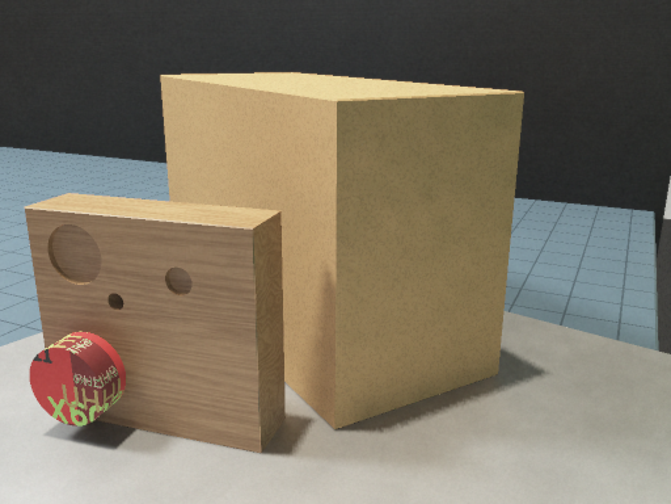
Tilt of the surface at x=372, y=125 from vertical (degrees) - 0 degrees
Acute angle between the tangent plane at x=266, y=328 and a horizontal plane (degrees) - 90 degrees
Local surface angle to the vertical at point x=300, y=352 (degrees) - 0 degrees
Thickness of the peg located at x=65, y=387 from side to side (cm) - 4 cm
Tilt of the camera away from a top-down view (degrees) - 72 degrees
